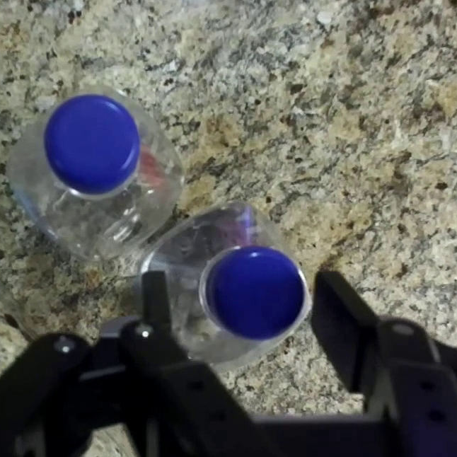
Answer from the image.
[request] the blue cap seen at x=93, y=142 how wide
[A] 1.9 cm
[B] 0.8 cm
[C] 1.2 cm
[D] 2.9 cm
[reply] [D] 2.9 cm
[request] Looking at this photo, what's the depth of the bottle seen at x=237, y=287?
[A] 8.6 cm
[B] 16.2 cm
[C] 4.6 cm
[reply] [B] 16.2 cm
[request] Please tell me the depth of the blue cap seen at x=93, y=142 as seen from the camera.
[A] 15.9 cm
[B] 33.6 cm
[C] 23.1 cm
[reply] [A] 15.9 cm
